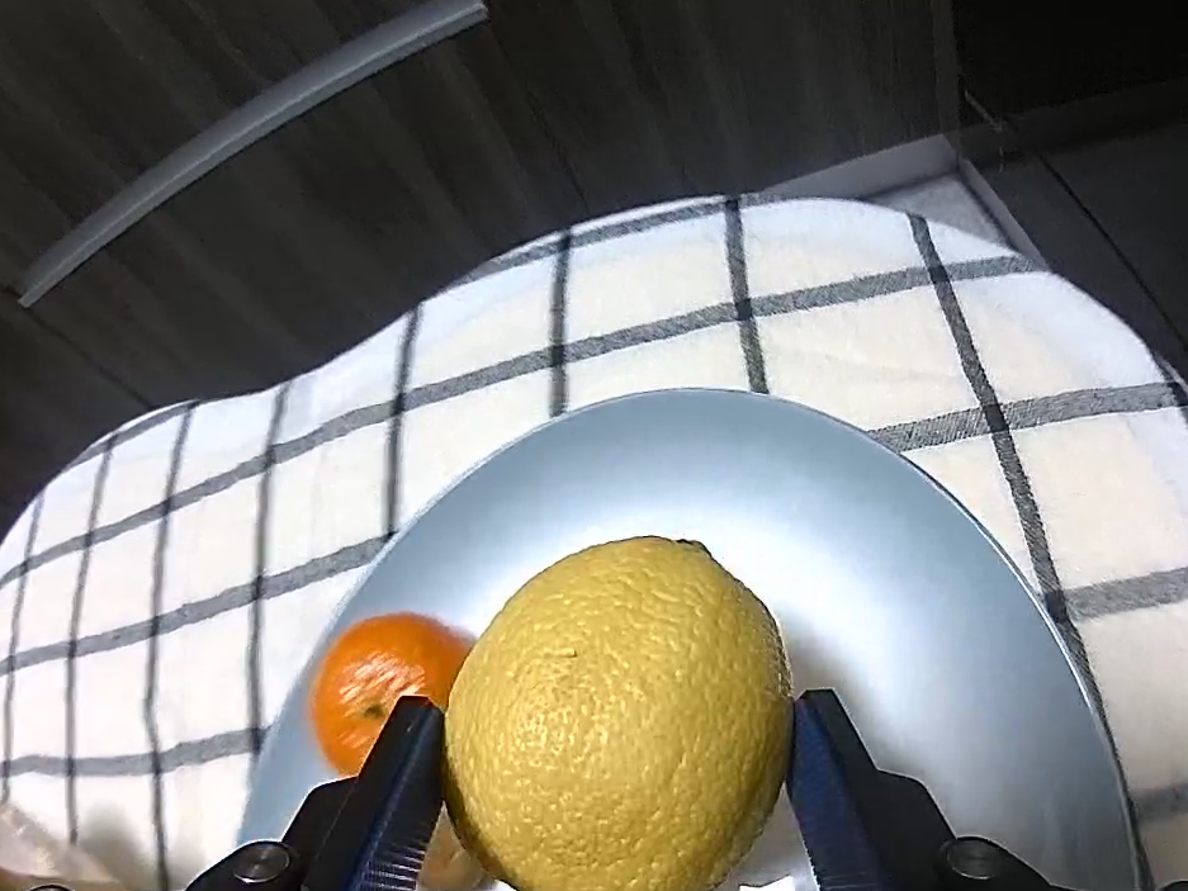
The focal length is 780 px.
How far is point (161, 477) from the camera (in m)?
0.305
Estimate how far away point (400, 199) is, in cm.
70.4
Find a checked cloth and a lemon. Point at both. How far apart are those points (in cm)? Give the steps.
Checked cloth: pixel (141, 625), depth ~ 27.2 cm
Lemon: pixel (619, 716), depth ~ 9.8 cm
Gap in the image plane ~ 19.3 cm
Depth gap = 27.2 - 9.8 = 17.4 cm
Straight-line distance = sqrt(gap in the image plane**2 + depth gap**2) = sqrt(19.3**2 + 17.4**2) = 26.0 cm
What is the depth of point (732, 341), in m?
0.232
